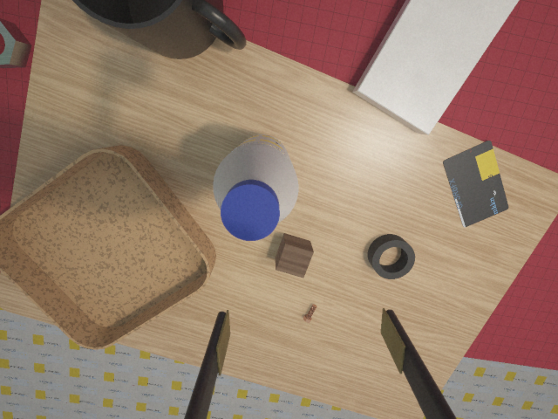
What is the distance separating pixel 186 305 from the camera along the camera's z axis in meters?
0.386

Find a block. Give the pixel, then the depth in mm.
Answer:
(294, 255), 334 mm

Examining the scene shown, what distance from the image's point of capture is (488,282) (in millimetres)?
385

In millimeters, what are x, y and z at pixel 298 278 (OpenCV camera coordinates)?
(24, 84, 379)

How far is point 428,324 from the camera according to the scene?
401 mm

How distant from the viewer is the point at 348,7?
0.983ft

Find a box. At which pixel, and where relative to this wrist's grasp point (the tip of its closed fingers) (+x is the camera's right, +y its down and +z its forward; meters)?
(430, 57), offset (0.129, -0.193, 0.148)

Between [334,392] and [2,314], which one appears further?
[2,314]

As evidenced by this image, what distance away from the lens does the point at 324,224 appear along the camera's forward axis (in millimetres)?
359

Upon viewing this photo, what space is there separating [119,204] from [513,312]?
49.9cm

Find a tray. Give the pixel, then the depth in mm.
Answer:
(105, 247), 359 mm

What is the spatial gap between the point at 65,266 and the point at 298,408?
153.3 centimetres

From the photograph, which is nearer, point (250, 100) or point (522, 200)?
point (250, 100)

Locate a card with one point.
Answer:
(476, 183)

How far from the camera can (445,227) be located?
0.363 m

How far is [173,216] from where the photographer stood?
0.313 meters

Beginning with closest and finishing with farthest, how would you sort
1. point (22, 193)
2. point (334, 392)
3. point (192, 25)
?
point (192, 25) → point (22, 193) → point (334, 392)

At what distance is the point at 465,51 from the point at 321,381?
41.8 centimetres

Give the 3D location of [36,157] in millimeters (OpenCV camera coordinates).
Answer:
(-258, -55, 332)

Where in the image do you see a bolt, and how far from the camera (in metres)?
(309,316), 0.386 metres

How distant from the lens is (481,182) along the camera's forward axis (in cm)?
34.8

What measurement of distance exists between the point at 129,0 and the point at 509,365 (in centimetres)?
196.5

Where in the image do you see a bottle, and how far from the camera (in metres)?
(255,197), 0.156 metres
